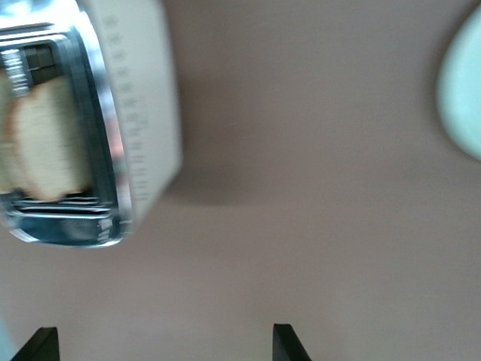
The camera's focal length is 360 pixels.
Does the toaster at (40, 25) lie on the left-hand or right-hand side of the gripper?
Left

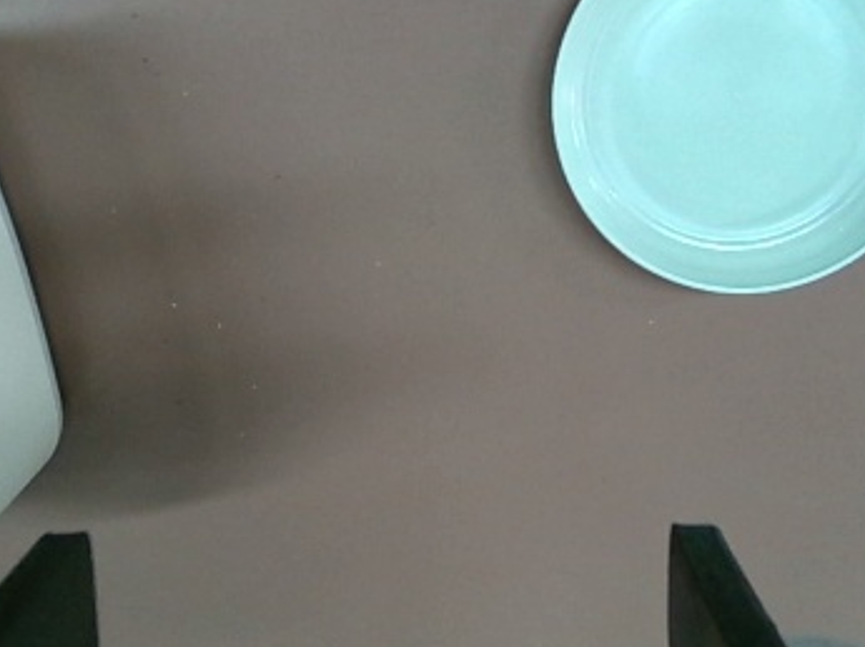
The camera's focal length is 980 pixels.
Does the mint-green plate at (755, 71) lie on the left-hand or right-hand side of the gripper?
Right

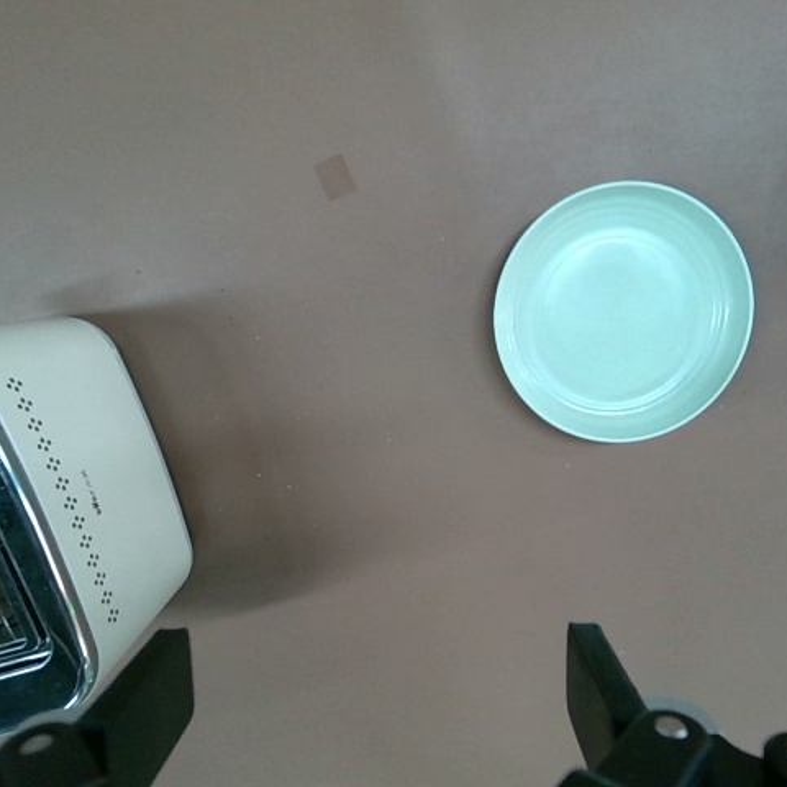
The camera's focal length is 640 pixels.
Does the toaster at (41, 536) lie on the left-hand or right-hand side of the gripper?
Left

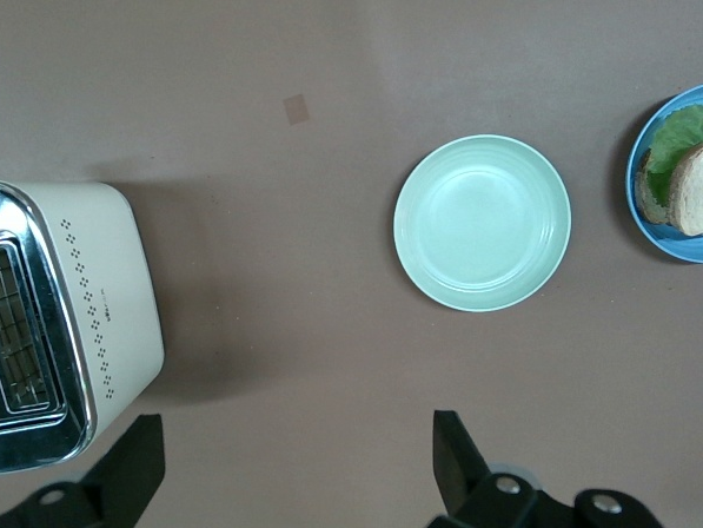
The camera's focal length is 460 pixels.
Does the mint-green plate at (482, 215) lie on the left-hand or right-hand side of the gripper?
Right

